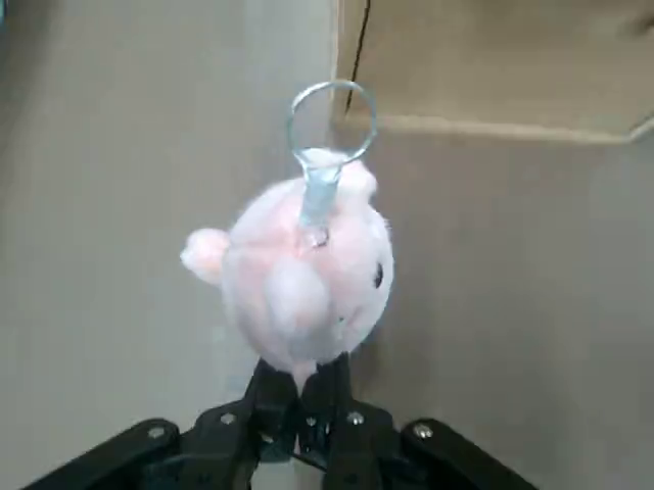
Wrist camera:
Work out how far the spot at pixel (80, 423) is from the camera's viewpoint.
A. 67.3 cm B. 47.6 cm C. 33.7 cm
C. 33.7 cm
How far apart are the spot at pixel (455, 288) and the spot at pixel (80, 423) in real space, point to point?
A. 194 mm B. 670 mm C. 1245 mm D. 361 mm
D. 361 mm
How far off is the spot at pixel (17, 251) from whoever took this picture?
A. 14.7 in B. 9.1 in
A. 14.7 in
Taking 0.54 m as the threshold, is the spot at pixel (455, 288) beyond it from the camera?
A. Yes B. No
B. No
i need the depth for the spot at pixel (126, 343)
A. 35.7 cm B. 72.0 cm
A. 35.7 cm
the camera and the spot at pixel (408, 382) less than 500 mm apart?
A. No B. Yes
B. Yes
